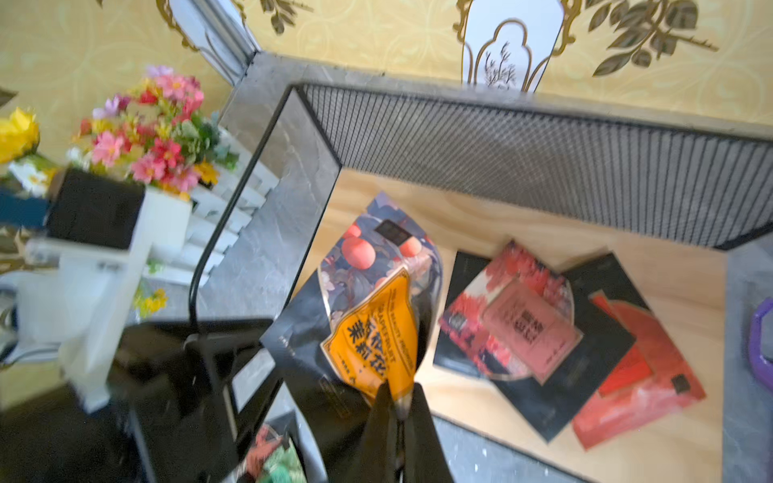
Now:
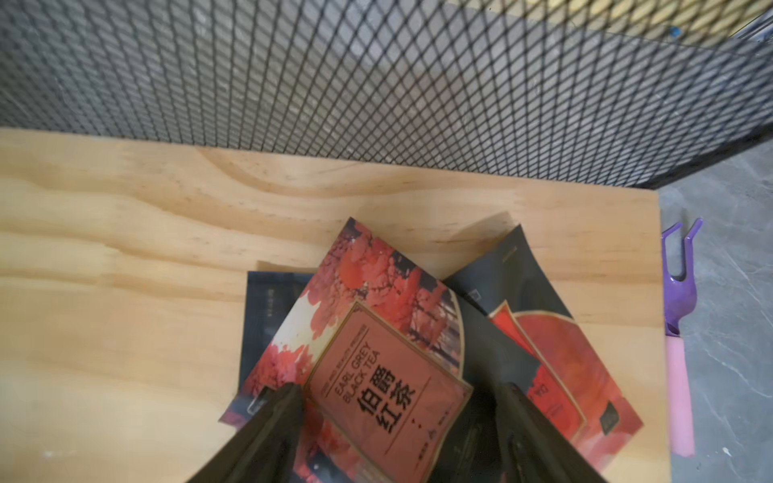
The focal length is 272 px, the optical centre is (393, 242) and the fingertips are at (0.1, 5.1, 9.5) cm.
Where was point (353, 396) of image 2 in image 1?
[510, 322]
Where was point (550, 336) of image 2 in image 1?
[634, 318]
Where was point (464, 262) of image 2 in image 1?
[574, 265]
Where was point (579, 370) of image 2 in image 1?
[655, 344]
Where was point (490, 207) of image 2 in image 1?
[595, 241]
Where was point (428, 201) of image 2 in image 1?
[557, 232]
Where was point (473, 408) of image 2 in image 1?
[584, 346]
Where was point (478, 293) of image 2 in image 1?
[582, 282]
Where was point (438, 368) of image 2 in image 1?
[559, 318]
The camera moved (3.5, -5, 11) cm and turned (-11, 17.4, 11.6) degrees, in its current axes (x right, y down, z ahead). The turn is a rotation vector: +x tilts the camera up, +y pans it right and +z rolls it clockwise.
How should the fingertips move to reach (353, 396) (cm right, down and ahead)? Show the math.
Same point in image 1: (510, 322)
Lens distortion: small
Corrected for the turn = (510, 322) rotated by (11, -17.4, -11.6) degrees = (426, 249)
Shift in y = 249 - 396 = -147 px
Pixels from centre = 249 - 242 = 7 px
Depth = (focal length * move down - pixels from centre * move ahead) / shift = (272 * (-5) - 7 * 11) / (-147) = (-1360 - 77) / (-147) = -1437 / (-147) = 9.8 cm
Right of the camera: about -1.5 cm
Down from the camera: about 5.2 cm
Offset = (right, down, depth) - fingertips = (-1.5, 5.2, 9.8) - (0.1, 5.1, 9.5) = (-1.6, 0.1, 0.3) cm
Is that point where the fingertips would close? yes
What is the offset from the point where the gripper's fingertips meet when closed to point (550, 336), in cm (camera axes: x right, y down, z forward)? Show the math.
Same point in image 1: (634, 318)
Lens distortion: small
Corrected for the turn = (634, 318) rotated by (11, -17.4, -11.6) degrees = (516, 223)
Shift in y = 223 - 336 = -113 px
Pixels from centre = 223 - 242 = -19 px
Depth = (focal length * move down - pixels from centre * move ahead) / shift = (272 * (-5) - (-19) * 11) / (-113) = (-1360 - (-209)) / (-113) = -1151 / (-113) = 10.2 cm
Right of the camera: about 5.9 cm
Down from the camera: about 3.3 cm
Offset = (right, down, depth) - fingertips = (5.9, 3.3, 10.2) - (0.1, 5.1, 9.5) = (5.8, -1.8, 0.7) cm
Is that point where the fingertips would close? no
